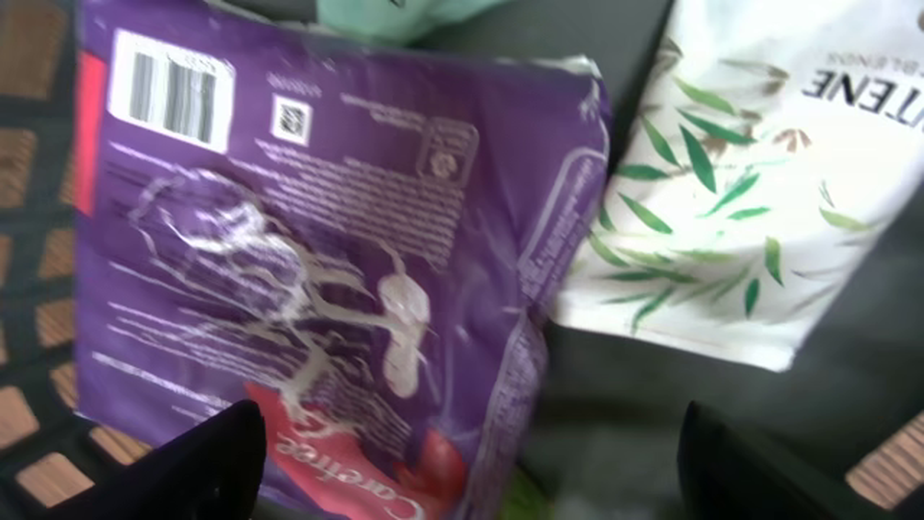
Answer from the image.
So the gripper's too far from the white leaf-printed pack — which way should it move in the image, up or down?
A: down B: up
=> B: up
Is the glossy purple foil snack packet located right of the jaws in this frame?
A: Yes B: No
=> B: No
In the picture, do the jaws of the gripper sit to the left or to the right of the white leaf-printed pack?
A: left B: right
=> A: left
